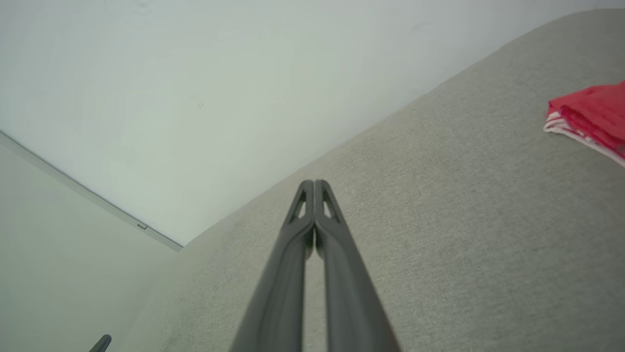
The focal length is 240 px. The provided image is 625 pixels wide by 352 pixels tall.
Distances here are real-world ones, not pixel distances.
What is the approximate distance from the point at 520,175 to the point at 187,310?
52.7 cm

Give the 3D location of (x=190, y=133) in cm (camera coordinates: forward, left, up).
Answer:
(72.9, 37.2, 12.2)

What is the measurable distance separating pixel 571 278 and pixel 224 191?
33.96 inches

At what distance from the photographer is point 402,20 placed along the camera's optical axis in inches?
20.16

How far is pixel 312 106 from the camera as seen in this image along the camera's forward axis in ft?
2.106

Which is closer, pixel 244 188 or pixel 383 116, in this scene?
pixel 383 116

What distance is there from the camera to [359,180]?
350mm

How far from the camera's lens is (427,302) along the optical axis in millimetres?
188

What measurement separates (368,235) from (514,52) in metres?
0.354

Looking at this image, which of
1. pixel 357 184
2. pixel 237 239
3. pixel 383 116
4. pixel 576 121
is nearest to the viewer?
pixel 576 121

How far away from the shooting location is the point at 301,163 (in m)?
0.748

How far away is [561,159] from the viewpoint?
191mm

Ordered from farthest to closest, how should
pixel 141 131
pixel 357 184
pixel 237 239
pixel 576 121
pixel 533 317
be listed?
pixel 141 131
pixel 237 239
pixel 357 184
pixel 576 121
pixel 533 317

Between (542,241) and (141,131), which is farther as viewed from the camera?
(141,131)

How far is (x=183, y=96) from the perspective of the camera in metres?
0.663

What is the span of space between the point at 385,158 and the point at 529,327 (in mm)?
240

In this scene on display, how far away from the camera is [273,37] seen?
1.826 feet

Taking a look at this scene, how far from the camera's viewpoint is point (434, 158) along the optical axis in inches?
11.18

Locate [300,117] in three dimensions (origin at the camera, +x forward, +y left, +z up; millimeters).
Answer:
(664, 30, 154)

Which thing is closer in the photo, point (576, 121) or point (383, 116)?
point (576, 121)

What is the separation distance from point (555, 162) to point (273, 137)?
61.3cm

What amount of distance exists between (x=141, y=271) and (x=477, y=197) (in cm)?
120.3

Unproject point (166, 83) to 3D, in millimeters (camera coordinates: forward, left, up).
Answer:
(647, 398, 245)
